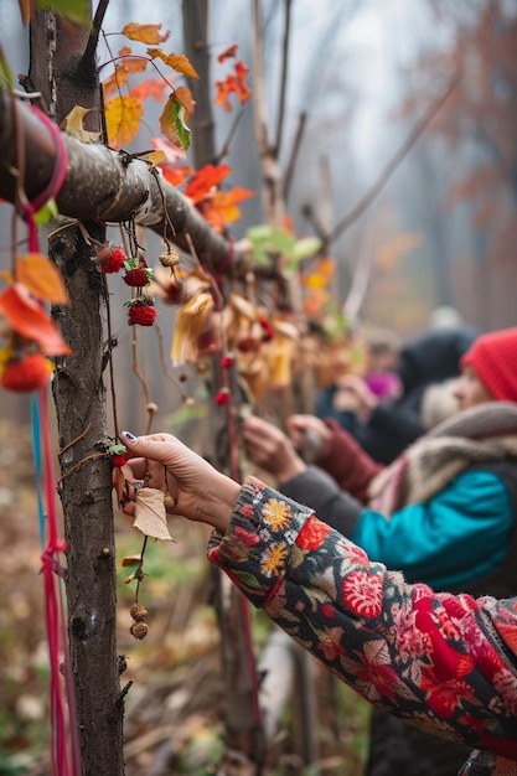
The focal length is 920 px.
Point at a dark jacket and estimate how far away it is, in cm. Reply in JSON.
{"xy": [408, 407], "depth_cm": 291.3}
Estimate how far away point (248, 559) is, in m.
1.09
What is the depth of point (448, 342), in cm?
288.2
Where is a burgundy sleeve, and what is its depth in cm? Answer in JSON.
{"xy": [349, 462], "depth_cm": 194.9}
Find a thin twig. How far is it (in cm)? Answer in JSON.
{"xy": [394, 161], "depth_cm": 216.0}
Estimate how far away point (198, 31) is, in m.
1.56
